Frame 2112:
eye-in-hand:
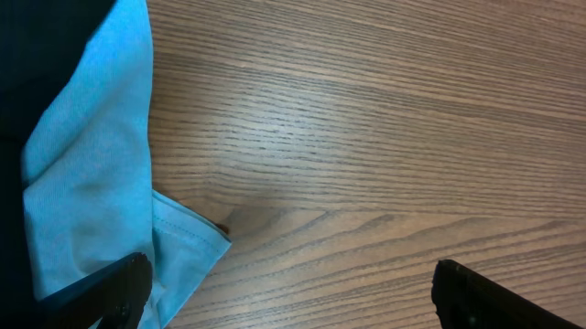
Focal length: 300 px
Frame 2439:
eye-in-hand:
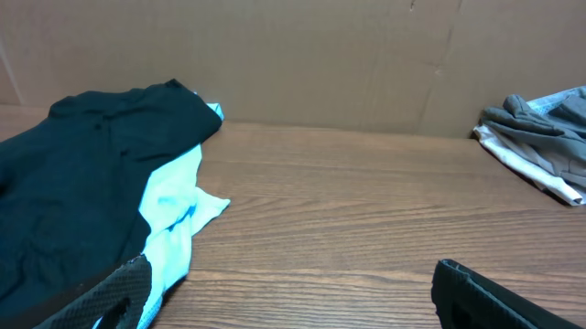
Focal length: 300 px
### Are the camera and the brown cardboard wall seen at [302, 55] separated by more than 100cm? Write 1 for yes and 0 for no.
0

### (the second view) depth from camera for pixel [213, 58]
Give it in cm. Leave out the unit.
54.4

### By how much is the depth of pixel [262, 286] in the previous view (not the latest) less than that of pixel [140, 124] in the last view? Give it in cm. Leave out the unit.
25.1

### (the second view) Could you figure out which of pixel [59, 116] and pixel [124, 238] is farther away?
pixel [59, 116]

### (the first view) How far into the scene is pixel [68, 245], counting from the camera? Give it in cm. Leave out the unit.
15.9

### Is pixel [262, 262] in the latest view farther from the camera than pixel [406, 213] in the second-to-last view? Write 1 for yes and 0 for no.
1

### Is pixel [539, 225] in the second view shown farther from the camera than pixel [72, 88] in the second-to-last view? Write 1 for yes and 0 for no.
1

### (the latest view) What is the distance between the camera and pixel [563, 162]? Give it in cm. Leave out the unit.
49.9

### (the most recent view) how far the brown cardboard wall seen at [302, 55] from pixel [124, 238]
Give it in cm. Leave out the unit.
43.4

